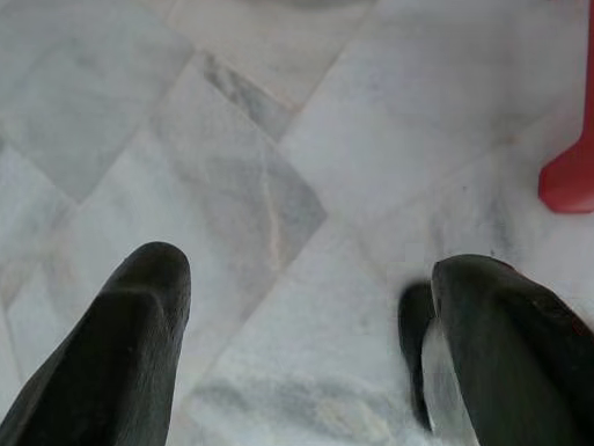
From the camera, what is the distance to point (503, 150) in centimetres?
63.2

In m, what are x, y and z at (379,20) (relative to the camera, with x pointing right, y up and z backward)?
(0.116, 0.288, -0.681)

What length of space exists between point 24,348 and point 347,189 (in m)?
0.57

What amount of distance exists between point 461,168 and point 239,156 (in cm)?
31.1

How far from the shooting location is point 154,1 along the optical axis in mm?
761

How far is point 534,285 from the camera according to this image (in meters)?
0.08

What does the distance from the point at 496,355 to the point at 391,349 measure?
57.6 cm

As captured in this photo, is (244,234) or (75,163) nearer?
(244,234)

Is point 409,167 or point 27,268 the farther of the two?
point 27,268

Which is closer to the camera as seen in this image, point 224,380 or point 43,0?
point 224,380

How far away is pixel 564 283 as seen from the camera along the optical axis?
602 mm

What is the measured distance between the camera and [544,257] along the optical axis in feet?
2.00

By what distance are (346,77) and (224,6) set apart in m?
0.23

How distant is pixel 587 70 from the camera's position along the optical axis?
1.741 ft

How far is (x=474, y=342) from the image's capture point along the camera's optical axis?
0.09 m

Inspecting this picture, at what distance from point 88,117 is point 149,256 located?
2.477 feet

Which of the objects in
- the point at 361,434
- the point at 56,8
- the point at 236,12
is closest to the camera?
the point at 361,434

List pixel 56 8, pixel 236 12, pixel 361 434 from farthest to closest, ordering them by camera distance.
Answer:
pixel 56 8
pixel 236 12
pixel 361 434

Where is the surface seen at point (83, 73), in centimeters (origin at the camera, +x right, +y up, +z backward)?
(-35.8, 25.1, -77.8)

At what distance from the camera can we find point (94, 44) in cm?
78.4

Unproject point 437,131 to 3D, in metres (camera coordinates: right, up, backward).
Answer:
(0.189, 0.124, -0.648)

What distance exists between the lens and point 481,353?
81mm

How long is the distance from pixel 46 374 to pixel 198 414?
0.66 meters
